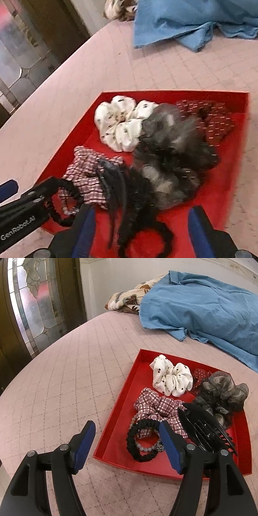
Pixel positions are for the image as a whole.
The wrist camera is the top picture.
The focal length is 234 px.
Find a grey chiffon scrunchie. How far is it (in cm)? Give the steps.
Location: (171, 153)
Endpoints: (151, 113), (195, 193)
Apparent span = √((195 − 151)² + (193 − 113)²) = 91 px
Physical span ≈ 9.3 cm
Depth = focal length × physical span ÷ apparent span = 234 × 9.3 ÷ 91 = 23.9 cm
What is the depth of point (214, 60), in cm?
39.6
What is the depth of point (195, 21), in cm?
46.7
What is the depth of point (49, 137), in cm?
42.3
